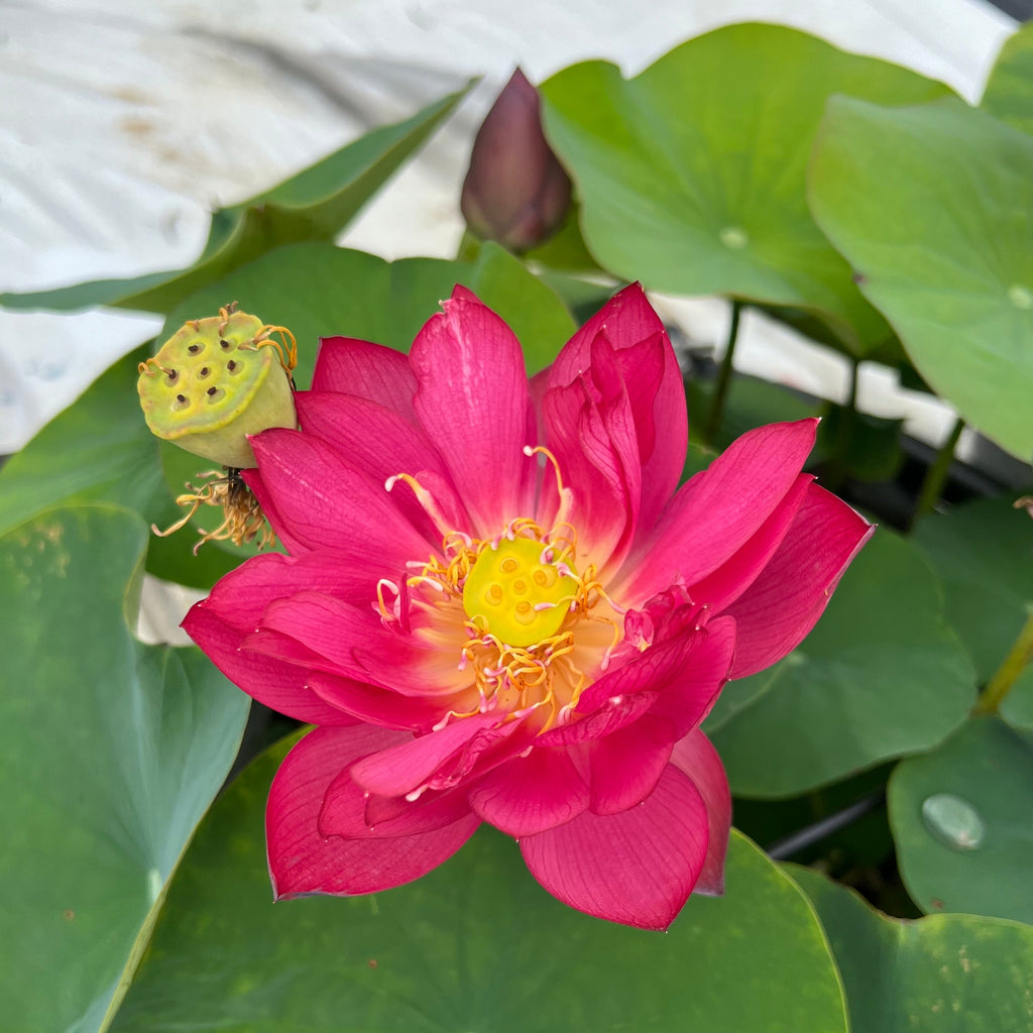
> narrower than 1 centimeter, the red lotus petal at (477, 410)?
no
> What's the green lotus seed pod's width?
3.1 centimeters
> What's the range from the camera to the green lotus seed pod?
27.4 centimeters
> Let's figure out how wide the leaf stem at (723, 376) is.
0.4 centimeters
> From where this photo was taken, how far away is the lotus flower bud at (514, 174)?
40.7 centimeters
> From where this photo was taken, how far away is the leaf stem at (723, 376)?
46.7 centimeters
> Let me check the distance from the leaf stem at (723, 376) to the red lotus petal at (477, 410).
18.3 centimeters
> distance from the lotus flower bud at (514, 174) to the green lotus seed pod at (218, 386)?
15.9 centimeters
